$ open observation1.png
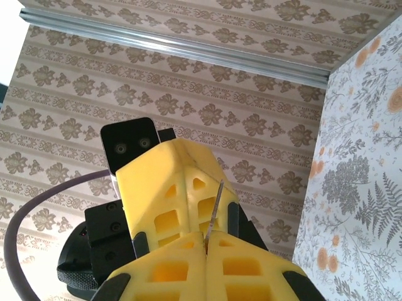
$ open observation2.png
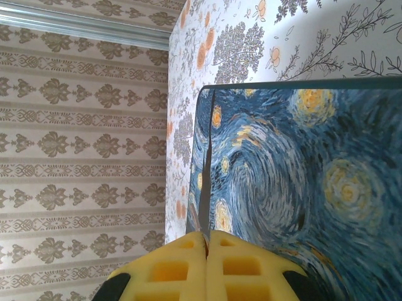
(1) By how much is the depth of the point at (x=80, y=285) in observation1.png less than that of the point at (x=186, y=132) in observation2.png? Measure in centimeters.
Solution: 27.1 centimetres
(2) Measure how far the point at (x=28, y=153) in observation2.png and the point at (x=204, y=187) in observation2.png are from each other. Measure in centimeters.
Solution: 66.1 centimetres
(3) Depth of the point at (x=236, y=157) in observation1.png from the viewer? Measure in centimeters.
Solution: 72.3 centimetres
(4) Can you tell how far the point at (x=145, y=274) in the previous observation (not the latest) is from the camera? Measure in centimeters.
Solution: 6.3 centimetres
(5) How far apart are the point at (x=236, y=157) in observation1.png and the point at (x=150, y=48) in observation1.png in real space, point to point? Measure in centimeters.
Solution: 43.2 centimetres
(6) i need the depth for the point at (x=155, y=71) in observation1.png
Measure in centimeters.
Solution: 76.1 centimetres
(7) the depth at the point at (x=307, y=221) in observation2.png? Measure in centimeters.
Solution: 7.7 centimetres
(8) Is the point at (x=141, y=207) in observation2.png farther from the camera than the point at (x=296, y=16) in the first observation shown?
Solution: yes
